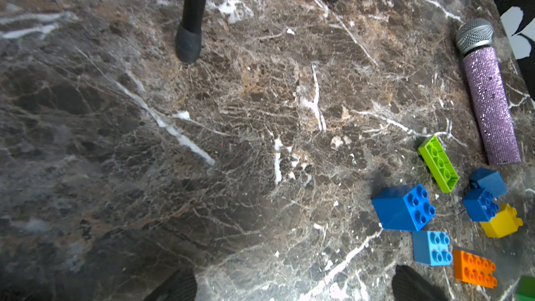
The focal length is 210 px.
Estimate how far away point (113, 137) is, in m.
0.14
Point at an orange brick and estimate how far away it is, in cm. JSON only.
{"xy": [474, 268], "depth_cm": 25.8}
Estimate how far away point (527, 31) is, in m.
0.56
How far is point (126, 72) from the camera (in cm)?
15.2
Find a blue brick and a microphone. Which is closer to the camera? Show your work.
Blue brick: at (405, 210), depth ~ 19.2 cm
Microphone: at (474, 35), depth ~ 35.6 cm
Depths: 19.2 < 35.6
Closer to the camera: blue brick
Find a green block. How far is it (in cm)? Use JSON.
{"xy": [432, 152], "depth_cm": 26.8}
